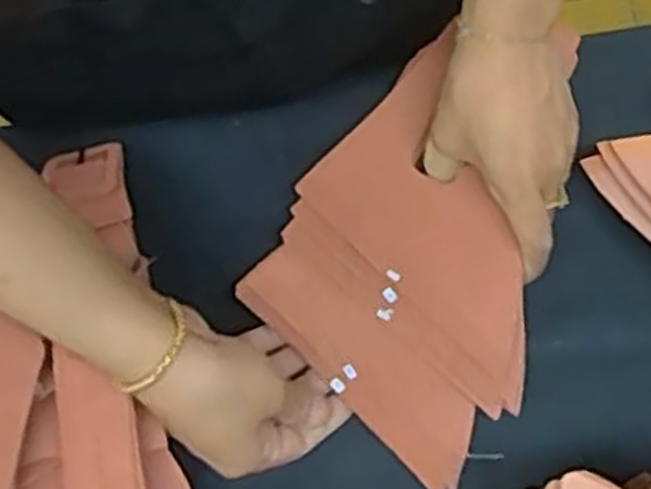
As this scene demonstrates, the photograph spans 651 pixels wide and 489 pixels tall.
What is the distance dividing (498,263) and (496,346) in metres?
0.045

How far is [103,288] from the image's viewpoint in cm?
41.9

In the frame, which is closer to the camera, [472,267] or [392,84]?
[472,267]

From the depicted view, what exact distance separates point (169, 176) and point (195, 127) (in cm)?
3.5

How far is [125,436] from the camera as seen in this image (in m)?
0.466

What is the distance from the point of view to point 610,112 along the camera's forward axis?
0.556 metres

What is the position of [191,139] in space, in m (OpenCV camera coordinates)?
(-0.082, -0.066, 0.584)

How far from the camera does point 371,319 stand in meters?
0.520

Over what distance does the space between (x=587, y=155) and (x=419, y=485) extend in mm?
206

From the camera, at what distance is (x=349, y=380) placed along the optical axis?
0.515 metres

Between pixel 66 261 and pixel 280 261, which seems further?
pixel 280 261

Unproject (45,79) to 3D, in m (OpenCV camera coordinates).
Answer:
(-0.138, -0.083, 0.475)

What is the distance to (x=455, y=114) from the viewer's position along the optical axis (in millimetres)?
474

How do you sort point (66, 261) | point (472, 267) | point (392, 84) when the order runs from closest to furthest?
point (66, 261)
point (472, 267)
point (392, 84)

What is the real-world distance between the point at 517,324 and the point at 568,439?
7.1 centimetres

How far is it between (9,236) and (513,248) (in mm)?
250

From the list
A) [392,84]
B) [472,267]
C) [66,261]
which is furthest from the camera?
[392,84]

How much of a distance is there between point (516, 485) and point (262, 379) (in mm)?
153

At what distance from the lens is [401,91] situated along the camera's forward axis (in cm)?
55.0

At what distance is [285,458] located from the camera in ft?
1.617

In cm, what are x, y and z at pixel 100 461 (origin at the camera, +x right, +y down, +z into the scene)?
(-10.4, 10.1, 46.1)

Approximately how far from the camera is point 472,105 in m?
0.464
